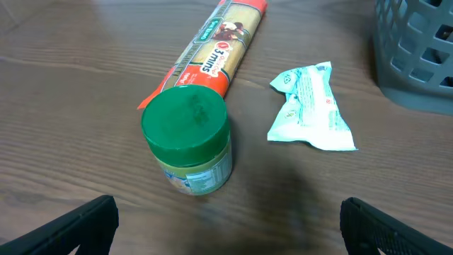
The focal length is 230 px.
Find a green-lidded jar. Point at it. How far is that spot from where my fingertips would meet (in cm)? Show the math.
Where the fingertips would meet: pixel (225, 209), depth: about 9.5 cm
Green-lidded jar: pixel (185, 117), depth: about 17.1 cm
Forward = object depth - fingertip depth = 17.1 - 9.5 = 7.6 cm
Right of the fingertips: about -3.1 cm
Down from the fingertips: about -4.1 cm
Total distance = sqrt(forward^2 + right^2 + down^2) = sqrt(7.6^2 + (-3.1)^2 + (-4.1)^2) = 9.2 cm
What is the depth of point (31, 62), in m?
0.378
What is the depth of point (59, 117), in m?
0.294
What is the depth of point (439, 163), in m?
0.225
